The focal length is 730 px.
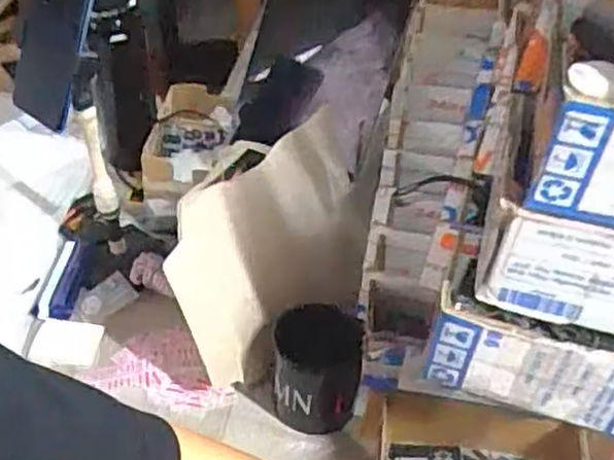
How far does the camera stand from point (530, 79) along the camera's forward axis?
51.1 centimetres

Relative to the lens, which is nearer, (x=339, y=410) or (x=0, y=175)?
(x=339, y=410)

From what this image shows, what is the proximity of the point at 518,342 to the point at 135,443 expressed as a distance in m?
0.27

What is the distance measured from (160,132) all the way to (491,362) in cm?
62.6

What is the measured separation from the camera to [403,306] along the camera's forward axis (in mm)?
646

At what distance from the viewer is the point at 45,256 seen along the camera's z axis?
88.0cm

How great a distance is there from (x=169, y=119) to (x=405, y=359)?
1.755ft

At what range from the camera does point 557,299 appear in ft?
1.55

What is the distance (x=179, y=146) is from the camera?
989 mm

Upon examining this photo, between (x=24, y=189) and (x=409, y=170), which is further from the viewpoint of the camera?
(x=24, y=189)

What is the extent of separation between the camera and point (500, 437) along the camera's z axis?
65.2 cm

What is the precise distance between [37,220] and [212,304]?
394 millimetres

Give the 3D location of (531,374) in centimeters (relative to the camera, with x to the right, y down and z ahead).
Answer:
(14.4, 9.5, 49.5)

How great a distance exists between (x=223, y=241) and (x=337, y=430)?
22.2 centimetres

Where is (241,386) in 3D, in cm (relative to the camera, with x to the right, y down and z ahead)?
(-6.6, 15.7, 71.7)

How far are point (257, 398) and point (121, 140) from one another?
445mm

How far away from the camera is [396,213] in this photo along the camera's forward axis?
0.73 m

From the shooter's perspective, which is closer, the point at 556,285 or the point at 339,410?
the point at 556,285

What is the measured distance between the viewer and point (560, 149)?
40.5cm

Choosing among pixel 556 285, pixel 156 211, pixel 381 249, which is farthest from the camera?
pixel 156 211

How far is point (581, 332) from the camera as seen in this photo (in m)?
0.50

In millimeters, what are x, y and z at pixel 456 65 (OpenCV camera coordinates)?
(182, -203, 962)

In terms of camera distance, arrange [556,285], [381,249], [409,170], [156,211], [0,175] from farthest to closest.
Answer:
[0,175], [156,211], [409,170], [381,249], [556,285]
